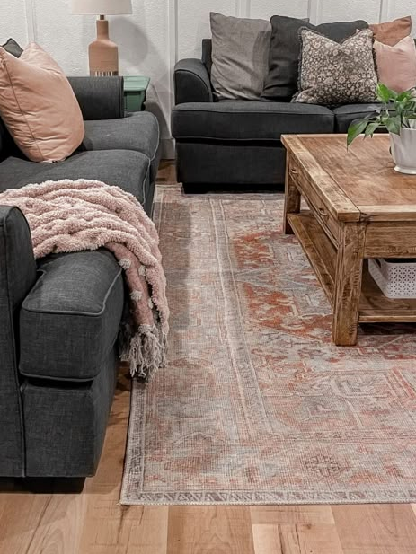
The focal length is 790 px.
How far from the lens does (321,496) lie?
6.12 ft

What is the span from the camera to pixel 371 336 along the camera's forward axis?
276 centimetres

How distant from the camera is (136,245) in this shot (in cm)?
215

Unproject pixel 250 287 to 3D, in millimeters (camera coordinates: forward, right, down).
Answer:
(3196, 170, 44)

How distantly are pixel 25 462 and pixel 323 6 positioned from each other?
430 centimetres

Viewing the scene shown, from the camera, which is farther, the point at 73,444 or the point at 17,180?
the point at 17,180

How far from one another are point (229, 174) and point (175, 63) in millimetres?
1211

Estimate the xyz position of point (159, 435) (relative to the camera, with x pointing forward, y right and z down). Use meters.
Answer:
(2.11, -0.13, 0.43)

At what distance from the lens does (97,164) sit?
119 inches

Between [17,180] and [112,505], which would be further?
[17,180]

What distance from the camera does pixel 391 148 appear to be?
3.20 m

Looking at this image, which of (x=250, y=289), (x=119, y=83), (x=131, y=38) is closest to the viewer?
(x=250, y=289)

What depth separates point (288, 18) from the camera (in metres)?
4.94

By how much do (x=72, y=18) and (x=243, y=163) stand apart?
171 cm

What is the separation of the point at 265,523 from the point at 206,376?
73 cm

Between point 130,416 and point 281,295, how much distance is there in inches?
42.5

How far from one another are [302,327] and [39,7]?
11.1 ft

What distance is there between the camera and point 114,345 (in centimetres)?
220

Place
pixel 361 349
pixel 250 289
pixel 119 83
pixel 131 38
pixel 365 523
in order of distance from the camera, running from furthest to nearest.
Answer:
pixel 131 38, pixel 119 83, pixel 250 289, pixel 361 349, pixel 365 523

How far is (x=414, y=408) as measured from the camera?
7.43 feet

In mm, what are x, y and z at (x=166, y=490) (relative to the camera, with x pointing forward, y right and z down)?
(1883, -100, 516)

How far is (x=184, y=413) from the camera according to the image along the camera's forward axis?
2.23m

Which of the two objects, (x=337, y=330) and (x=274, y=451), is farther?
(x=337, y=330)
